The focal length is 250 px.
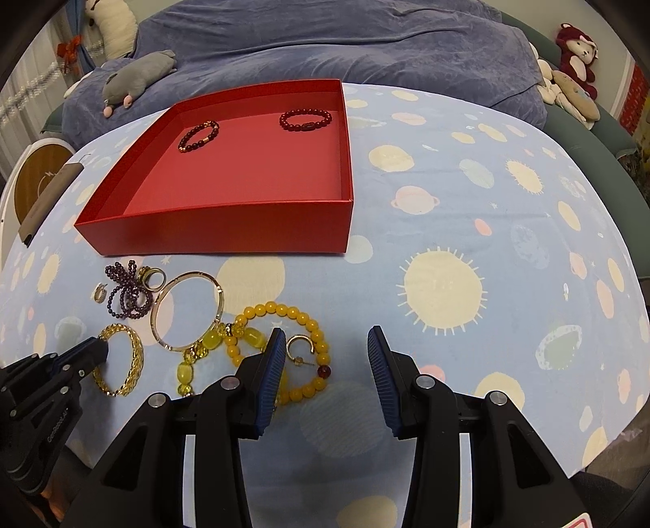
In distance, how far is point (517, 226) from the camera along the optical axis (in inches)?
7.59

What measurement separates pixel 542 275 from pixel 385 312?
0.160 metres

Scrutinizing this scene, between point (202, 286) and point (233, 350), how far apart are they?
2.18 inches

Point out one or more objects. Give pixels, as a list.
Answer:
- yellow bead bracelet [300, 317]

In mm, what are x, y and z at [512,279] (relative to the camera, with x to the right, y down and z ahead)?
(152, 5, 165)

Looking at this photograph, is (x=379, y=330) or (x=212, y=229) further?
(x=212, y=229)

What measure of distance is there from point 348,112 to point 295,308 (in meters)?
0.280

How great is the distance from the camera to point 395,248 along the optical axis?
0.591 feet

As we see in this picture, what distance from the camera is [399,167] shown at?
226mm

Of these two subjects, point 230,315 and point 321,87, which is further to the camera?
point 321,87

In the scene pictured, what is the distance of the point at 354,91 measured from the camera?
33.9 centimetres

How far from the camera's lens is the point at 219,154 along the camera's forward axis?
0.245 m

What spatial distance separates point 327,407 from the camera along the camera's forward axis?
0.128 metres

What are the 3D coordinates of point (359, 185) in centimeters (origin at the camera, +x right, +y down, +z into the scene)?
(3.0, -7.8, 21.3)

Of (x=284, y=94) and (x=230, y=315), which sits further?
(x=284, y=94)

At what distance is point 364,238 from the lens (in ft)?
0.608

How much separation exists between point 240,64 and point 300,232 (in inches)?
37.44

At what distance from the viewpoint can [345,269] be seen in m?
0.173
